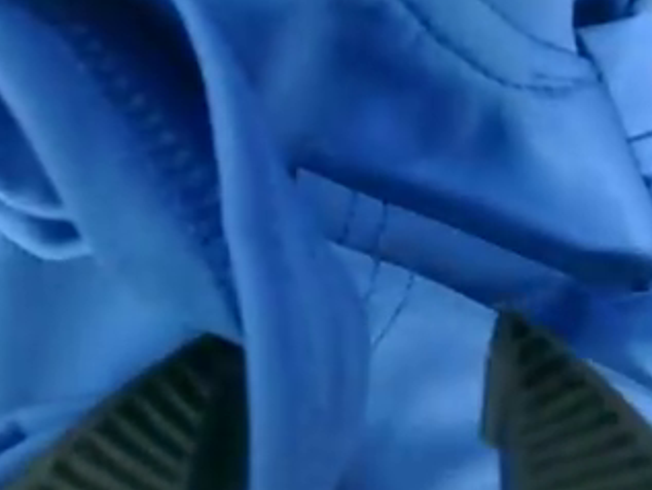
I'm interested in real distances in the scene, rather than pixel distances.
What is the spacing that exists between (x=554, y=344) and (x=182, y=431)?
4.9cm

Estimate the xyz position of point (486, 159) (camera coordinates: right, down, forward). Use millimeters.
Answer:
(24, -13, 140)

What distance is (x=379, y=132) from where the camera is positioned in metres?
0.140

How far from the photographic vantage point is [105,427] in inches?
4.16

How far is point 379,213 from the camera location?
141mm

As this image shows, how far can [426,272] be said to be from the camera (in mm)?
145

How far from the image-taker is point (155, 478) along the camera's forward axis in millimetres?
99

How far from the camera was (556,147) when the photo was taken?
0.456 feet

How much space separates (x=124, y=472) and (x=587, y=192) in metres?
0.081

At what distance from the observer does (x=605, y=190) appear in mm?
142

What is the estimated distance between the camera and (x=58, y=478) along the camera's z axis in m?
0.098

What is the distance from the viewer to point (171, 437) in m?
0.105

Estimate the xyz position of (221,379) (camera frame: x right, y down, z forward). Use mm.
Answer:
(-13, 17, 116)

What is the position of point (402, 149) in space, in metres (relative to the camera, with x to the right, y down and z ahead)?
(0.012, -0.014, 0.140)
